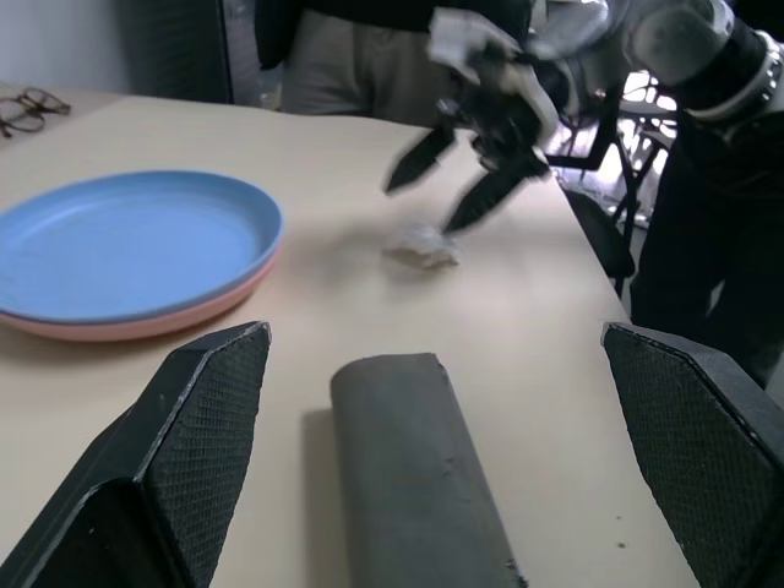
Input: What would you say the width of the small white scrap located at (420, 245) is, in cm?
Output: The span of the small white scrap located at (420, 245) from edge to edge is 3.5 cm.
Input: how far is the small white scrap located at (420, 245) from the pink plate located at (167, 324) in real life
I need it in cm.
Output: The actual distance between the pink plate located at (167, 324) and the small white scrap located at (420, 245) is close to 18.9 cm.
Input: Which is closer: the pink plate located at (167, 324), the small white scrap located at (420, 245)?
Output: Looking at the pink plate located at (167, 324) and the small white scrap located at (420, 245), what sits nearer the lens is the pink plate.
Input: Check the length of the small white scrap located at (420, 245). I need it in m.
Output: From one end to the other, the small white scrap located at (420, 245) is roughly 0.056 m.
